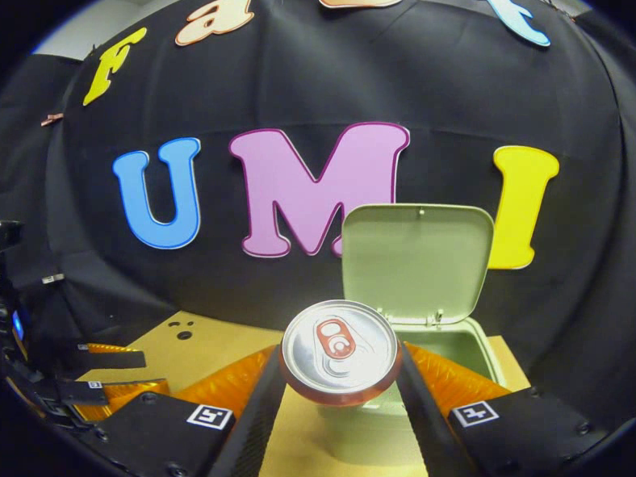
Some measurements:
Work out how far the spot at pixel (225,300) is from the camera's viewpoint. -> 0.732 meters
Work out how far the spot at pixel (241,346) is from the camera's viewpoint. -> 0.691 meters
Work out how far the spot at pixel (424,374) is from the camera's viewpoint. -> 0.093 meters
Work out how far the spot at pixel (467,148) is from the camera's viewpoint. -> 0.392 meters
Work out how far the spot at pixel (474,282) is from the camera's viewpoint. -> 0.302 meters
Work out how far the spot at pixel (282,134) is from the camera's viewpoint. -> 0.462 meters
